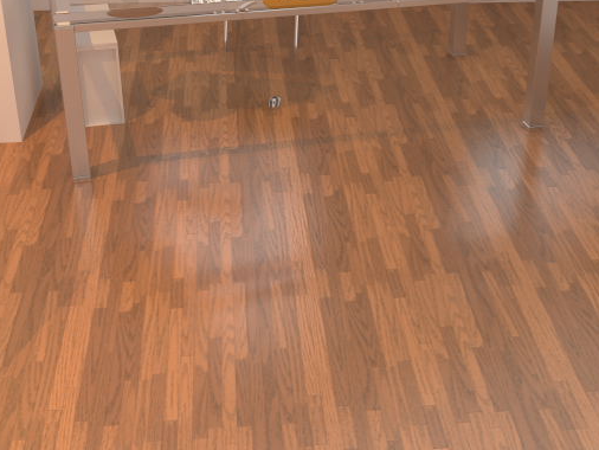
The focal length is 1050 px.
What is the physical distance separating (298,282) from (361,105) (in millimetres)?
1661

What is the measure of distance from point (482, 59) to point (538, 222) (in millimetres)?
1840

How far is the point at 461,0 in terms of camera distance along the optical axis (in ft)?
15.3

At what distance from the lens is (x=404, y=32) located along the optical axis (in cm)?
626

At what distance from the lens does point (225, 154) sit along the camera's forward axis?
483 centimetres

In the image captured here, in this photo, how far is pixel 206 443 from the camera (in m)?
3.14

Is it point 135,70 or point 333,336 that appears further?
point 135,70

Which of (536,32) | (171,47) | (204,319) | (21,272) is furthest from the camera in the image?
(171,47)

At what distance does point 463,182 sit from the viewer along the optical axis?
4.58 m

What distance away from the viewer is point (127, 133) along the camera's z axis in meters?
5.02

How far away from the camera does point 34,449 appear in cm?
313

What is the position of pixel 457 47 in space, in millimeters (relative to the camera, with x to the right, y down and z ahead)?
(895, -1001, 5892)

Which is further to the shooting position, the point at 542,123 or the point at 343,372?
the point at 542,123

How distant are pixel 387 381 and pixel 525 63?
2986 millimetres

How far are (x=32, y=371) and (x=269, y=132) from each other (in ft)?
6.47

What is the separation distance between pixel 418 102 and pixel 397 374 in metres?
2.25

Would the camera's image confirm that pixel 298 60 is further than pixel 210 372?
Yes

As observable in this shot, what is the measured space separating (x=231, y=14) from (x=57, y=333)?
1.58m

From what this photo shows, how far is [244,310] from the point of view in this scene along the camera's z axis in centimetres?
373

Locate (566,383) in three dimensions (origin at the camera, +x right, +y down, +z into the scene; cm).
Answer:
(86, 51, 337)

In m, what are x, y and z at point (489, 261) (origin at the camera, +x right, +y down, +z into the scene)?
(0.73, 0.14, 4.01)

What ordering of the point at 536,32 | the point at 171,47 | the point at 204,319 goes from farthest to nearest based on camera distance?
the point at 171,47 → the point at 536,32 → the point at 204,319

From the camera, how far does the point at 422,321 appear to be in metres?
3.67
